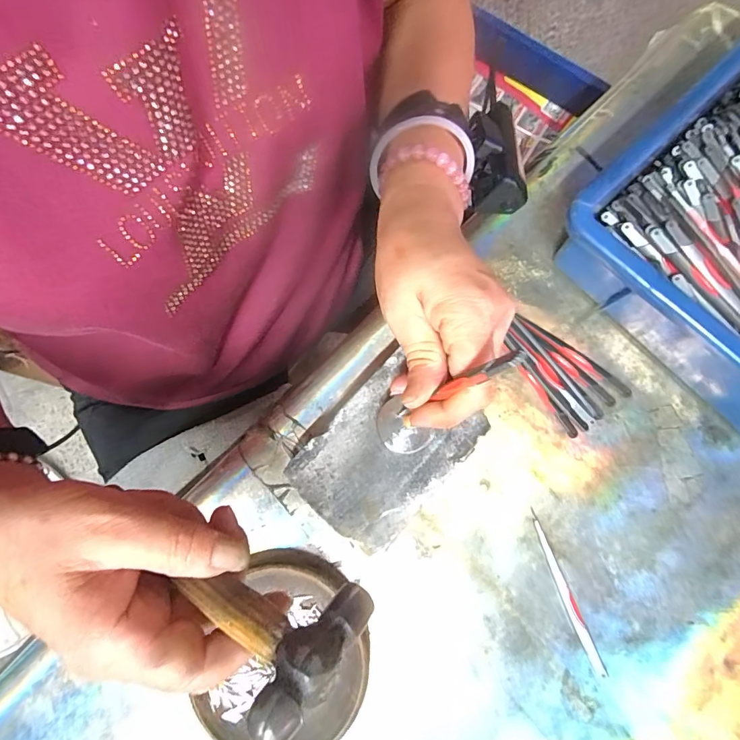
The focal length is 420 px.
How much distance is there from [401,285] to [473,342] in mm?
48

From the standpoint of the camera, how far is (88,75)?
0.517 feet

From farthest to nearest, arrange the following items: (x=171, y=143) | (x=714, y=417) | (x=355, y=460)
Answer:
1. (x=714, y=417)
2. (x=355, y=460)
3. (x=171, y=143)

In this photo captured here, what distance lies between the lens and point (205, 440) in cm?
36.3

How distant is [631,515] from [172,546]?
29.1cm

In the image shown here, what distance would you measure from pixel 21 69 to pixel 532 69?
72.3 cm

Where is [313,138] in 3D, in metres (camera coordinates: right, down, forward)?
(-0.031, -0.126, 0.231)

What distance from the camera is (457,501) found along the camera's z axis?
11.78 inches

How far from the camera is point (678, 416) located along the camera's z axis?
1.004 feet

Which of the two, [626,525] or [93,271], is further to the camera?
[626,525]

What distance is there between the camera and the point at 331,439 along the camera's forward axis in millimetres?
271

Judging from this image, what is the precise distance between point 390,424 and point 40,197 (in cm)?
19.3

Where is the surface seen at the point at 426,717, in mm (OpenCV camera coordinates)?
(37, 226, 276)

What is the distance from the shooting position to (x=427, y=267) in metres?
0.20

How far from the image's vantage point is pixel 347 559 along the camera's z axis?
11.50 inches

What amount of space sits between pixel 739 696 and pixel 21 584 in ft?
1.34

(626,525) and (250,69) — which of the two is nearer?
(250,69)

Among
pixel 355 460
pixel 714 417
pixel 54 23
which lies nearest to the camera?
pixel 54 23

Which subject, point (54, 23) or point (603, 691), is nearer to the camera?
point (54, 23)

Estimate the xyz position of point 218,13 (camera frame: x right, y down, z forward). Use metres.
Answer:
(-0.063, -0.148, 0.177)

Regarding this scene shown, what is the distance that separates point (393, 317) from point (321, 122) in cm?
11.1

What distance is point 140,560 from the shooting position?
0.17 metres

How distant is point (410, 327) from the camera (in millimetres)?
219
